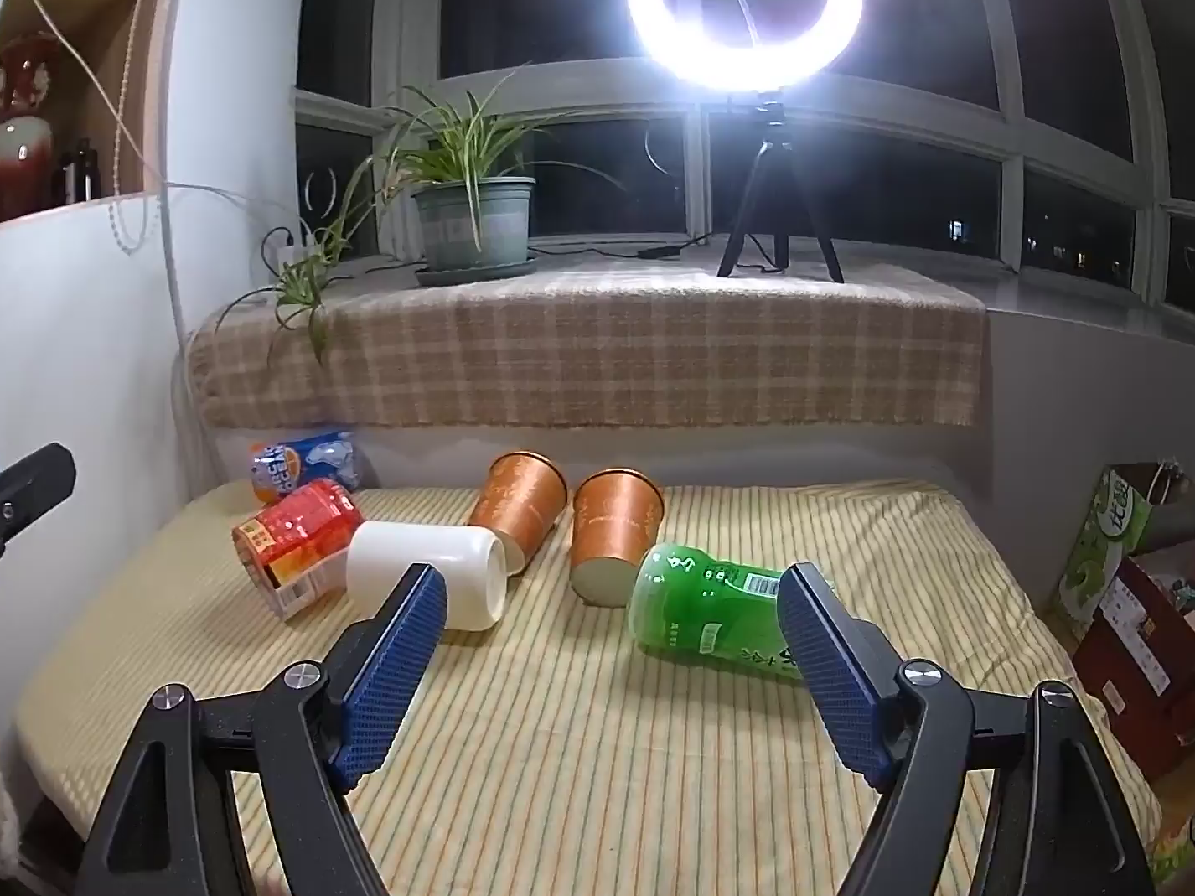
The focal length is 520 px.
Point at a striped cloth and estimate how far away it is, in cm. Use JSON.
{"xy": [587, 345], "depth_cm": 46.0}
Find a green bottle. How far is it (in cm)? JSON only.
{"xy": [695, 603], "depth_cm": 27.5}
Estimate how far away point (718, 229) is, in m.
1.11
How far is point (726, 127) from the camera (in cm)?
100.6
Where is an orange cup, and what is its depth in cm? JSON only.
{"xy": [620, 504], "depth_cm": 35.9}
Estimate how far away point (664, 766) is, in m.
0.23
